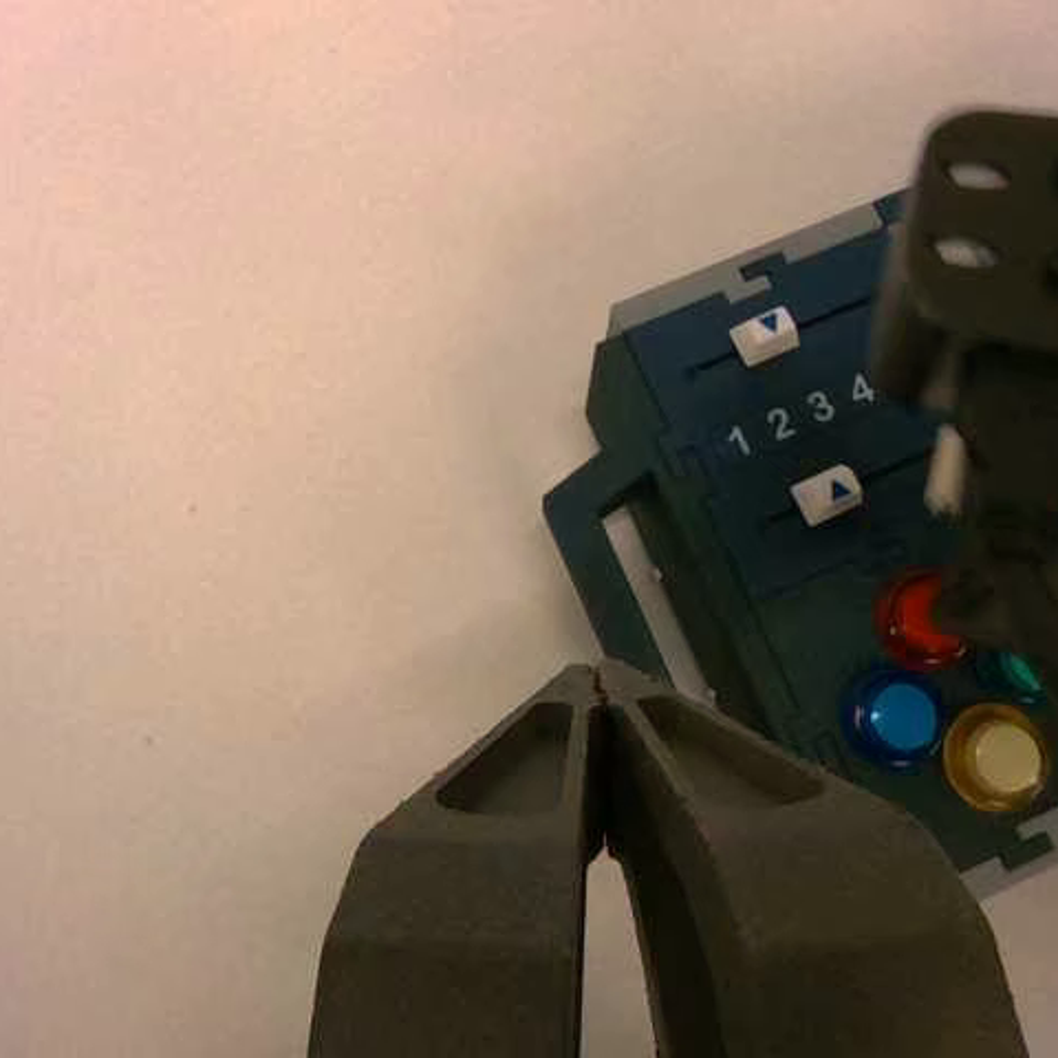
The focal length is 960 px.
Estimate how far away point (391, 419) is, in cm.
40.4
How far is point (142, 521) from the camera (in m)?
0.396
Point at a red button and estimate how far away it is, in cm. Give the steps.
Location: (918, 622)
Edges: (899, 580), (933, 668)
Apparent span = √((933 - 899)² + (668 - 580)²) = 94 px
True span ≈ 3.0 cm
Distance from the camera = focal length · true span / apparent span = 960 · 3.0 / 94 = 30.6 cm
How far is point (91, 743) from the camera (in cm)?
38.0
